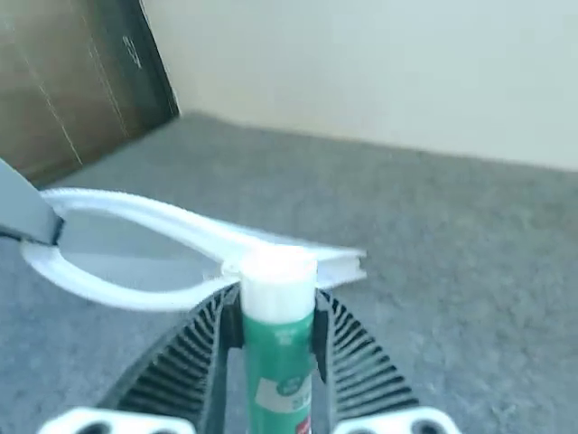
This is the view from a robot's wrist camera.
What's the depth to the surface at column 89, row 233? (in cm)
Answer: 19.0
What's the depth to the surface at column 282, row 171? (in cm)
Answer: 52.1
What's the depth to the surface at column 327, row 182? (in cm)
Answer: 47.9
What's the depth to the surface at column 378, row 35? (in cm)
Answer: 45.3
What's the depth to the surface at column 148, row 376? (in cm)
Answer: 8.6
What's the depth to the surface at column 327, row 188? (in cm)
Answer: 46.6
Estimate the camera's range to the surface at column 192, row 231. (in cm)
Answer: 18.9
